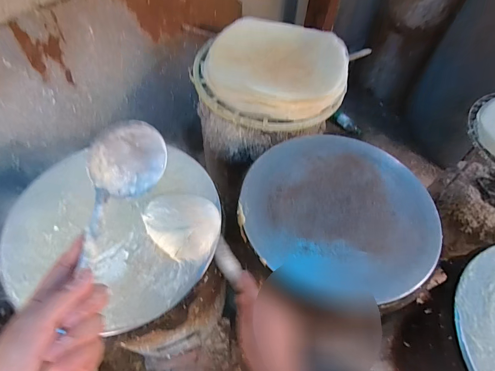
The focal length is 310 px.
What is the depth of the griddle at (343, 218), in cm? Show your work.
Opposite edges: (242, 182), (440, 255)
True size ≈ 40.8 cm
Size in the image = √((440 - 242)² + (255 - 182)²) = 211 px
Depth = focal length · true size / size in the image = 310 · 40.8 / 211 = 59.9 cm
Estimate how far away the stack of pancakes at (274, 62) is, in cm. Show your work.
Opposite edges: (202, 68), (348, 68)
True size ≈ 38.4 cm
Size in the image = 348 - 202 = 146 px
Depth = focal length · true size / size in the image = 310 · 38.4 / 146 = 81.5 cm
